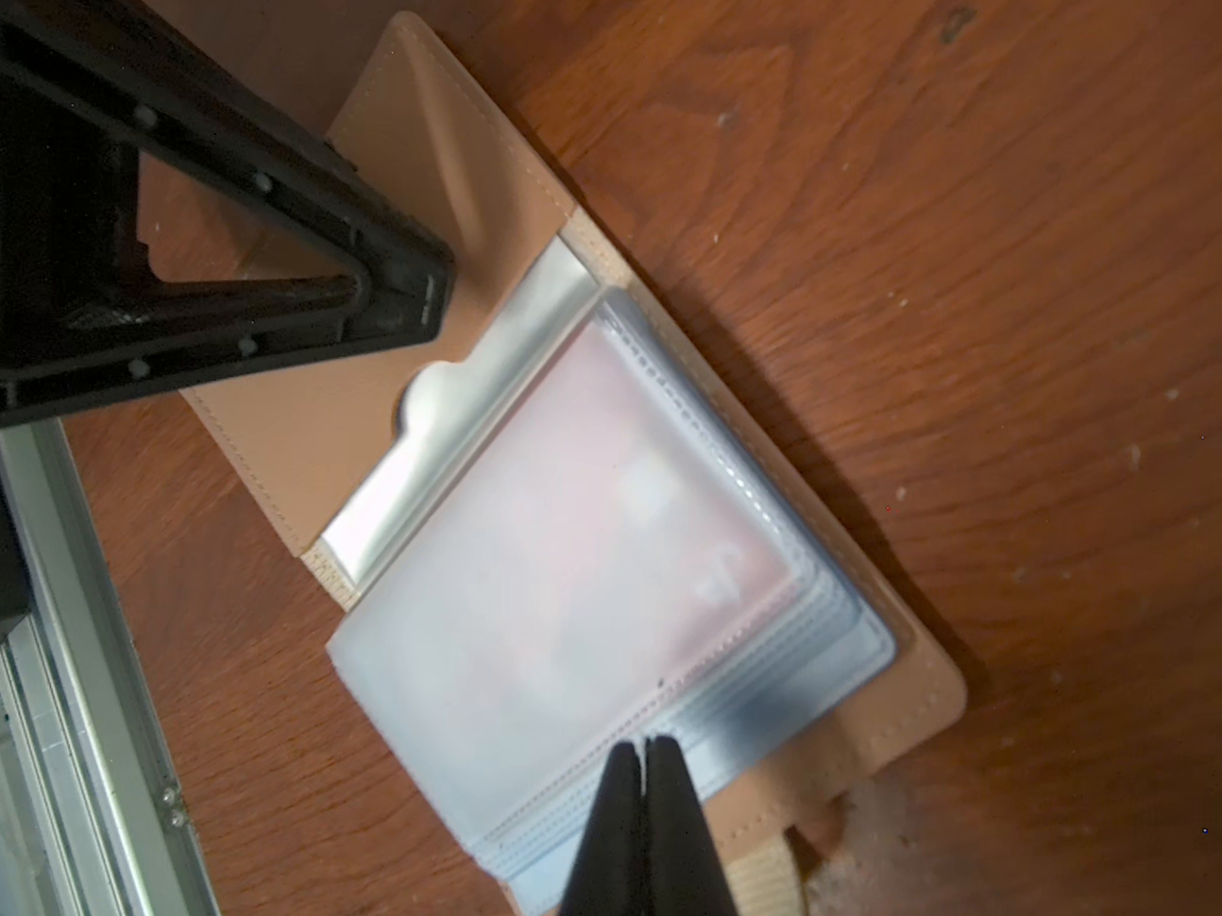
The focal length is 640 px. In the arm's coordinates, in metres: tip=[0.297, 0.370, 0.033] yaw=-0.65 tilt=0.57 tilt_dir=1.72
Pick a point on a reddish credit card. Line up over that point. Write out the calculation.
Reddish credit card: at (616, 498)
Spot straight below the gripper: (695, 732)
Gap right in the picture ≈ -0.015 m
Gap up in the picture ≈ 0.036 m
Picture right, in the arm's axes = (cos(yaw), sin(yaw)) = (cos(-0.65), sin(-0.65)) = (0.796, -0.605)
Picture up, in the arm's axes = (-sin(yaw), cos(yaw)) = (0.605, 0.796)
Move = gap right × picture right + gap up × picture up = -0.015 × (0.796, -0.605) + 0.036 × (0.605, 0.796) = (0.010, 0.038) m
New position = tip + move = (0.297, 0.370) + (0.010, 0.038) = (0.307, 0.408) m
Distance to move = √(0.010² + 0.038²) = 0.039 m
Lined up already (within 0.02 m)? 0.039 ≥ 0.02, so no
